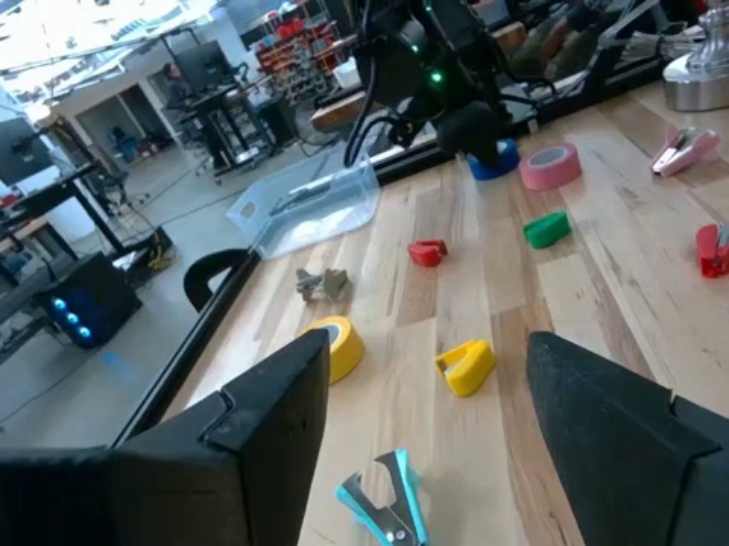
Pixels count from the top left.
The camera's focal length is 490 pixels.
1. Up or down from the gripper's aim in the wrist cam: how far to the small metal-clawed stapler remover at pixel (394, 522)?
down by 150 mm
2. Looking down the gripper's axis, how far ahead of the tips is the red stapler at pixel (717, 237)?
218 mm
3. which way to nudge the arm for the red stapler at pixel (717, 237), left or right
right
4. Would moving the gripper 200 mm in its pointing direction leave it still before the small metal-clawed stapler remover at pixel (394, 522)? Answer yes or no.
no
5. Please report the left/right offset of the small metal-clawed stapler remover at pixel (394, 522) from the gripper.
left by 8 mm
